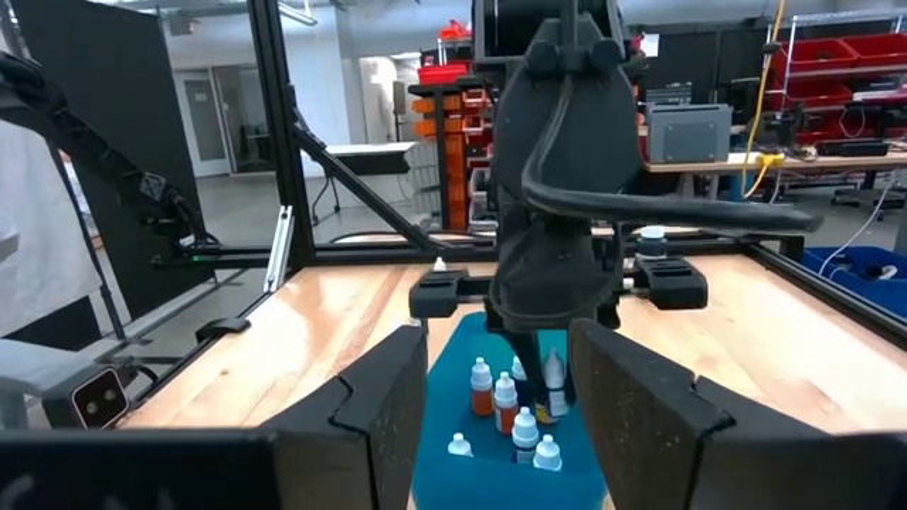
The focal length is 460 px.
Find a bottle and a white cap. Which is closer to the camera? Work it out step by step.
Bottle: pixel (483, 383), depth ≈ 38.0 cm
White cap: pixel (546, 461), depth ≈ 28.8 cm
Comparison: 28.8 < 38.0
Answer: white cap
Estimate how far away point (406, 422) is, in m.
0.08
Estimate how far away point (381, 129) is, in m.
4.74
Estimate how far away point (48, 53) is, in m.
2.42
